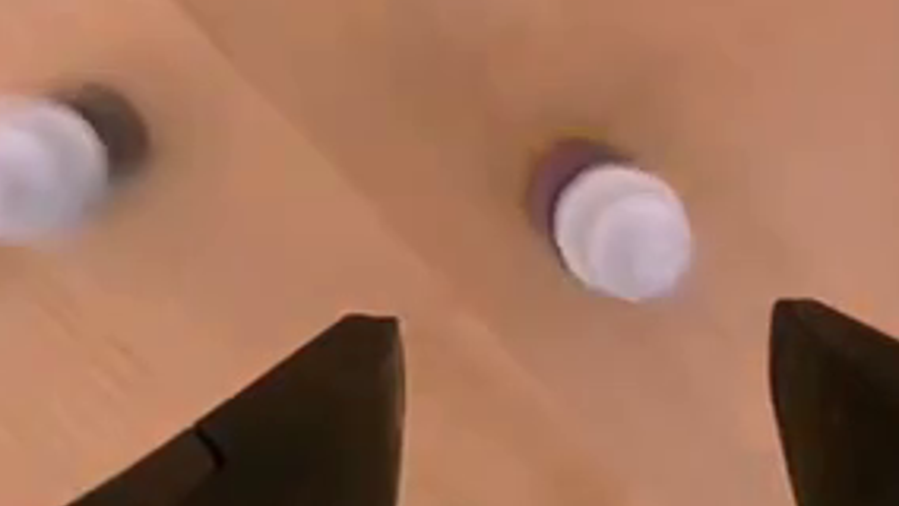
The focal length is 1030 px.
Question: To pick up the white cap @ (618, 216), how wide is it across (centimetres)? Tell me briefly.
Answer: For the white cap @ (618, 216), the width is 1.9 cm.

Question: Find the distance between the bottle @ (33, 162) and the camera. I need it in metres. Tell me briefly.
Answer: From the viewpoint of this photo, the bottle @ (33, 162) is 0.132 m away.

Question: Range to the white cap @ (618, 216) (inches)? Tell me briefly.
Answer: The z-distance from the camera to the white cap @ (618, 216) is 5.7 in.

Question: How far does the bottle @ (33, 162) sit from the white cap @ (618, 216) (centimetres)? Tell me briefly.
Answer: The segment joining the white cap @ (618, 216) and the bottle @ (33, 162) has a length of 7.9 cm.

